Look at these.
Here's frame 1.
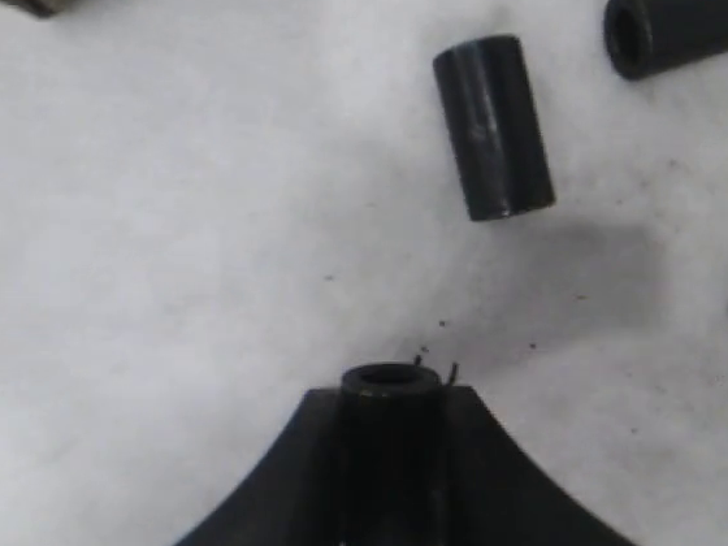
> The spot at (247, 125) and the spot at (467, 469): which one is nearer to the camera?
spot at (467, 469)
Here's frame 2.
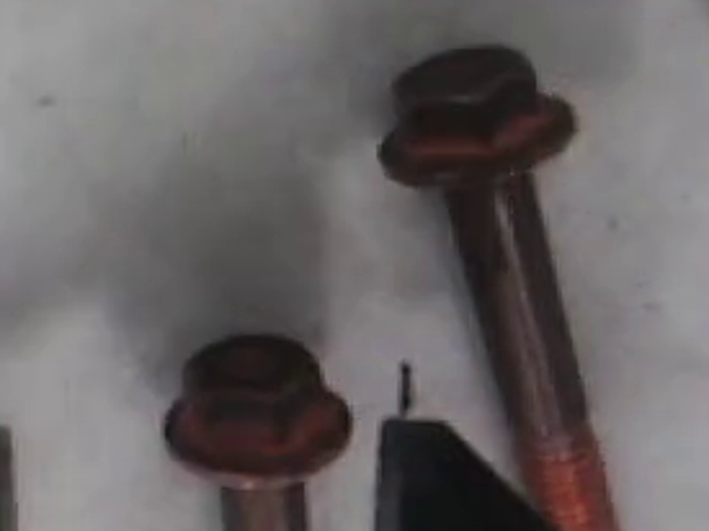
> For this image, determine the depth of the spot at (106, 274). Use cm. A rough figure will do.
13
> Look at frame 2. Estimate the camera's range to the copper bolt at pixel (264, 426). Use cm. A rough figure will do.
13
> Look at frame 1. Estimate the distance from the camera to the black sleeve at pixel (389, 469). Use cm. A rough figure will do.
10
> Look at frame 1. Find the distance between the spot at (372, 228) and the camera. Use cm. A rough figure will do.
18
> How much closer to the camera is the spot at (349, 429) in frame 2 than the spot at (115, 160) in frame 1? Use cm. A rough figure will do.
3
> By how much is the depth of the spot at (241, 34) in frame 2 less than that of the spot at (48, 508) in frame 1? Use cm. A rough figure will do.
5
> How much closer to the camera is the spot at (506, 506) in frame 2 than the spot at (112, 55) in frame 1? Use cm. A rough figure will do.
7
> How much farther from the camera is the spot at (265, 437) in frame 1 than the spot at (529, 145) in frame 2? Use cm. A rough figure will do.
5
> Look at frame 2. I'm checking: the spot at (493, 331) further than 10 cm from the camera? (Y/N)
Y
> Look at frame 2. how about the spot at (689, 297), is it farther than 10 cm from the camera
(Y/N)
Y
